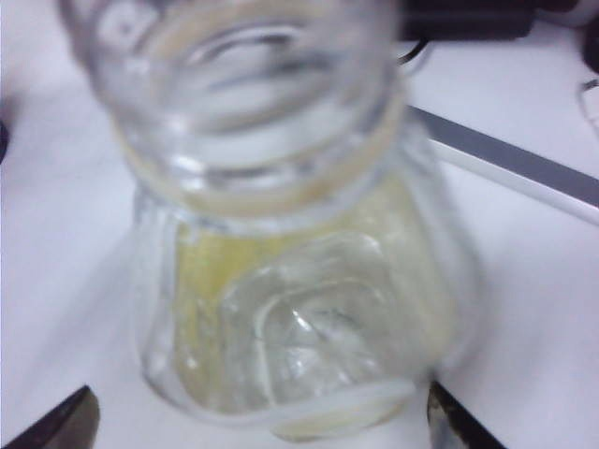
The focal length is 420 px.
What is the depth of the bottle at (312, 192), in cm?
22.0
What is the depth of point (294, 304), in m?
0.190
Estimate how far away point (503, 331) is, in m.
0.185
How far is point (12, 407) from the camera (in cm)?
18.6
